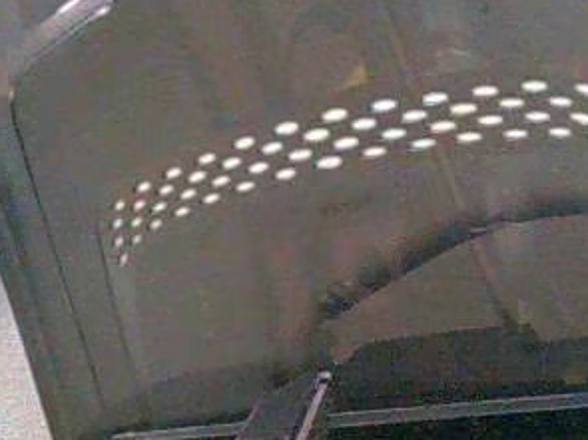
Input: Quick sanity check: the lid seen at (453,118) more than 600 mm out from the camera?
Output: No.
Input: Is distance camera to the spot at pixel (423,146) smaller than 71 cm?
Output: Yes.
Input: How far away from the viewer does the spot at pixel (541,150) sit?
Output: 32.5 cm.
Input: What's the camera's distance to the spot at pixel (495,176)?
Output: 33.9 cm.
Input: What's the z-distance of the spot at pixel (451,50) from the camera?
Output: 33.0 cm.
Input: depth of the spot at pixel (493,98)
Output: 32.8 cm.
